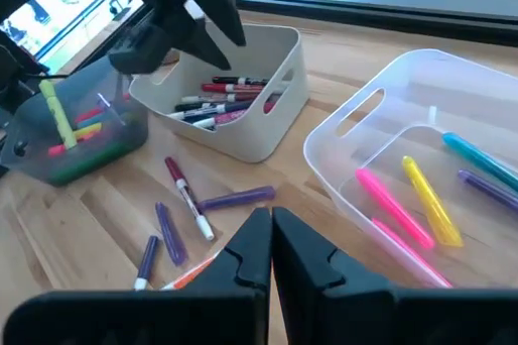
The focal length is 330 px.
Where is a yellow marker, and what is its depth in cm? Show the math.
Pixel: (444, 230)
Opposite edges: (403, 159), (454, 245)
Size in the image = sqrt((454 - 403)^2 + (245 - 159)^2) = 100 px
Real size: about 8.2 cm
Depth = focal length * real size / size in the image = 330 * 8.2 / 100 = 27.1 cm
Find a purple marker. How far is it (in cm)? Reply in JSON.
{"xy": [470, 178], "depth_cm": 26.5}
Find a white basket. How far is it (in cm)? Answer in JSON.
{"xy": [248, 137], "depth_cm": 33.0}
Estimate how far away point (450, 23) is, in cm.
34.3
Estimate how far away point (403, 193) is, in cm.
28.8
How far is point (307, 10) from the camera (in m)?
0.465
